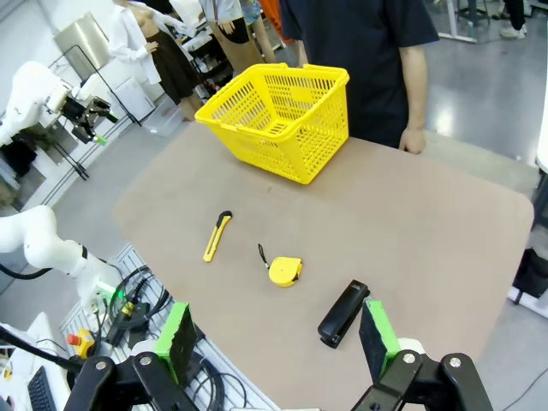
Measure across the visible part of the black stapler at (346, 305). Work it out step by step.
Actual size ≈ 12.1 cm
Edge pixels: (323, 343), (361, 282)
Size in the image = √((361 - 323)² + (343 - 282)²) = 72 px
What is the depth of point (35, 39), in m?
2.559
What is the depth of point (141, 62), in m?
1.962
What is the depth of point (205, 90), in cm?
316.5
